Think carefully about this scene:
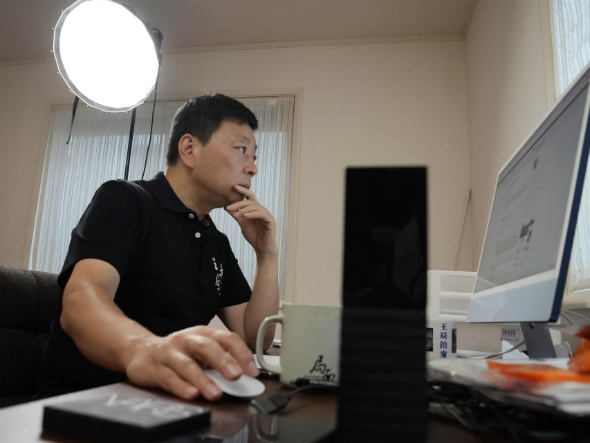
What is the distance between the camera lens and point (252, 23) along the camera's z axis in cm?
295

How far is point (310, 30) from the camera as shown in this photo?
9.79ft

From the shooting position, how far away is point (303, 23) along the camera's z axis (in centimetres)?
293

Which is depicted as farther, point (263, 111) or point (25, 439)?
point (263, 111)

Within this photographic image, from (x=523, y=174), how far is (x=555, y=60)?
3.29ft

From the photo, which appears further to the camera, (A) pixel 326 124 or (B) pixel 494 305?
(A) pixel 326 124

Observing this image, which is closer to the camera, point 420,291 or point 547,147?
point 420,291

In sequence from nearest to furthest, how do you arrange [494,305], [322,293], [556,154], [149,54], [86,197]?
[556,154] → [494,305] → [149,54] → [322,293] → [86,197]

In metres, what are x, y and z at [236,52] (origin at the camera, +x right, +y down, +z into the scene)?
(-0.43, -1.23, 3.20)

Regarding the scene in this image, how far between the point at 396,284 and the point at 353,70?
2.98 m

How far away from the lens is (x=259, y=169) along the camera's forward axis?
9.92ft

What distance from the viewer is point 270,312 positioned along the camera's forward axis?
1385mm

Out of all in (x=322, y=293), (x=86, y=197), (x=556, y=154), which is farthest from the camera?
(x=86, y=197)

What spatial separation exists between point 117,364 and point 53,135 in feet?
10.8

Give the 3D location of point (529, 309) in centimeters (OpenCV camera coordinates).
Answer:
(30, 11, 58)

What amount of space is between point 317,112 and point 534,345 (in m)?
2.44

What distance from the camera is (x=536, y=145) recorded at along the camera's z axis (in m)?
0.72

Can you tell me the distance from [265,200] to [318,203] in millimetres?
363

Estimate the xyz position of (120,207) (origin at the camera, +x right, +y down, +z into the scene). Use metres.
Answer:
(-0.41, -0.03, 1.02)

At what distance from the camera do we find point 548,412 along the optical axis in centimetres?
33

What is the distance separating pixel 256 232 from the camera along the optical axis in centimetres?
147

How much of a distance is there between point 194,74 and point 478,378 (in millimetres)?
3207

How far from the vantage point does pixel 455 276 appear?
1514 millimetres
